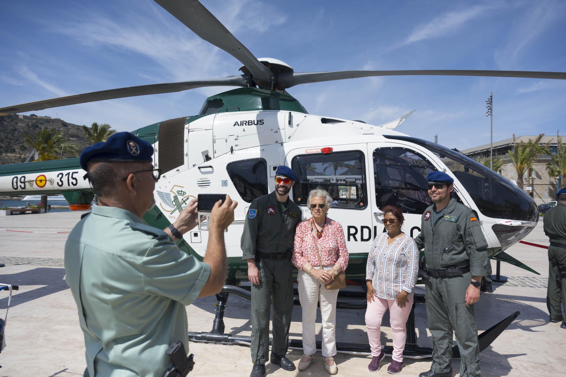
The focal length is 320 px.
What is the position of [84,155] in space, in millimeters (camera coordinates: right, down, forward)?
(-779, -129, 1266)

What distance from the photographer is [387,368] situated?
334 centimetres

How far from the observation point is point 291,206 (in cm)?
350

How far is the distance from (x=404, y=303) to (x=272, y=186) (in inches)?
80.6

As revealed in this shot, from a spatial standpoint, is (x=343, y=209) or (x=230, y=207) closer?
(x=230, y=207)

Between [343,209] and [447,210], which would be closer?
[447,210]

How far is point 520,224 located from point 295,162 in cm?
280

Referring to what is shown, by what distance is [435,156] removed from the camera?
401cm

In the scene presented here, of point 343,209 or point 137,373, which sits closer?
point 137,373

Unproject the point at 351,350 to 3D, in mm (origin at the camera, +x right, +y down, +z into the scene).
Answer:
(761, 1808, 3586)

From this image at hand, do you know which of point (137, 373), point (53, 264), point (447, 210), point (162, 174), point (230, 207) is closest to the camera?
point (137, 373)

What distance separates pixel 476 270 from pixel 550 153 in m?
39.2

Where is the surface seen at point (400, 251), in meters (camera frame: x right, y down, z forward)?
(1.18, 0.63, 3.24)

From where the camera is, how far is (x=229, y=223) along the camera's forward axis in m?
1.46

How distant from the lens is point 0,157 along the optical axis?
77.4m

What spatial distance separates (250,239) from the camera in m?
3.35

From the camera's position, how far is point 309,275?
3.29 meters

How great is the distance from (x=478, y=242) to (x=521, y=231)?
1.50 metres

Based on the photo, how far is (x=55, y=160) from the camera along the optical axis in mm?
5668

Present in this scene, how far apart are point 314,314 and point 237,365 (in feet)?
3.32

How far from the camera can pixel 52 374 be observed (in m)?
3.21

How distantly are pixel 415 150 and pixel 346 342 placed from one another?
2.53 m

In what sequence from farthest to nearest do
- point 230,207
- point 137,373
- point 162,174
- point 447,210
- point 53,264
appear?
point 53,264
point 162,174
point 447,210
point 230,207
point 137,373
